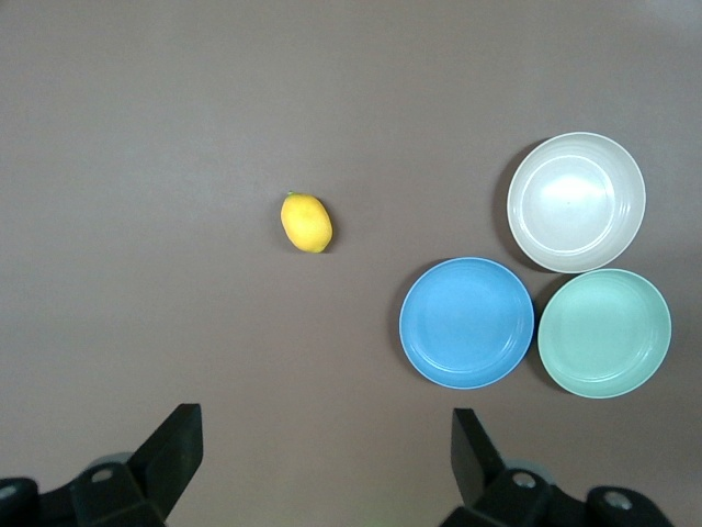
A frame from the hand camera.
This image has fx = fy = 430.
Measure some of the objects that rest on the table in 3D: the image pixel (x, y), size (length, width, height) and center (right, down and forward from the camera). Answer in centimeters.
blue plate: [468, 322], [19.4, 19.3, 1.7], [17.2, 9.0, 63.5] cm

